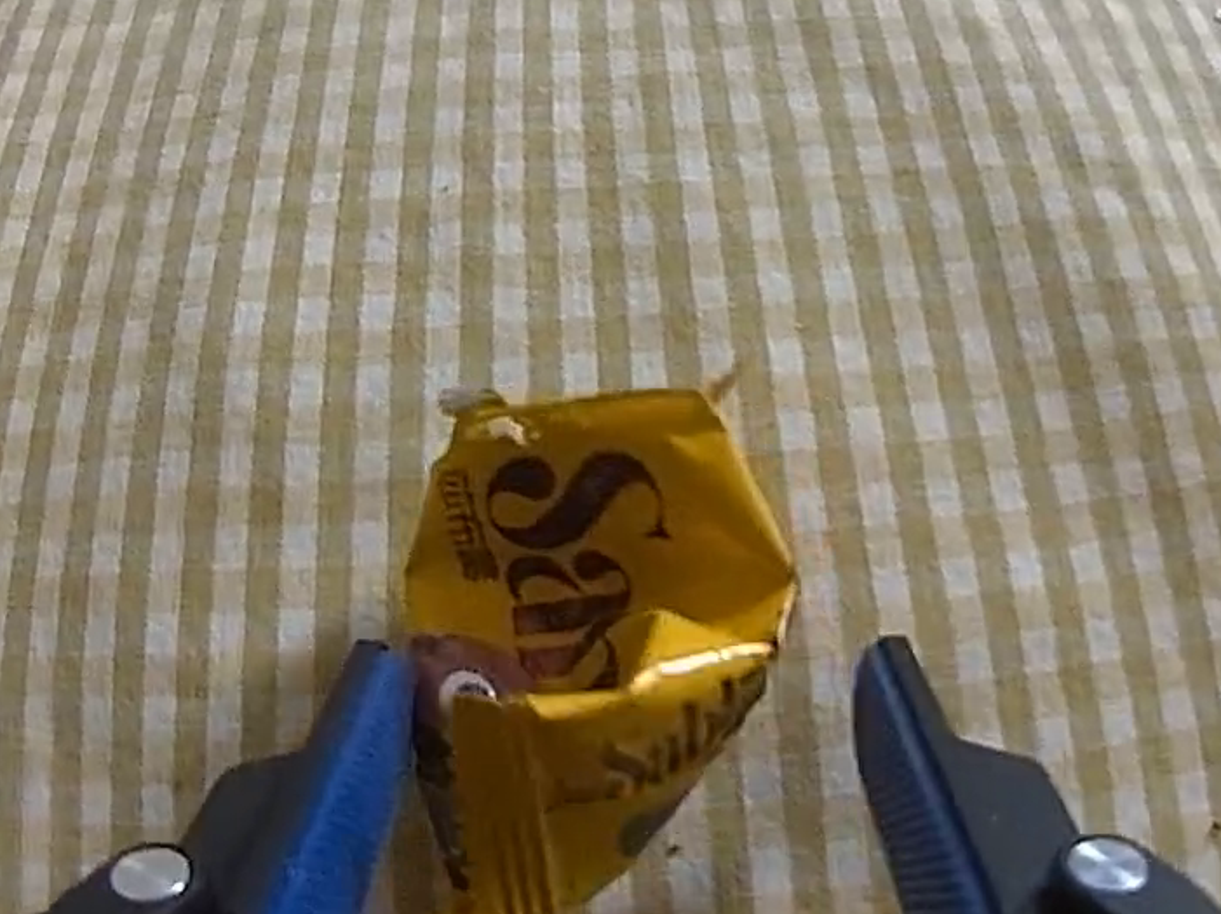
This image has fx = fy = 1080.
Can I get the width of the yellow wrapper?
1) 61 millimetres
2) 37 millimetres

2)

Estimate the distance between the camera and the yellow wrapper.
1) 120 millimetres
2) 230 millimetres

1)

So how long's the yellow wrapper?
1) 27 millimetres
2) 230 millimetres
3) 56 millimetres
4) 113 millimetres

3)

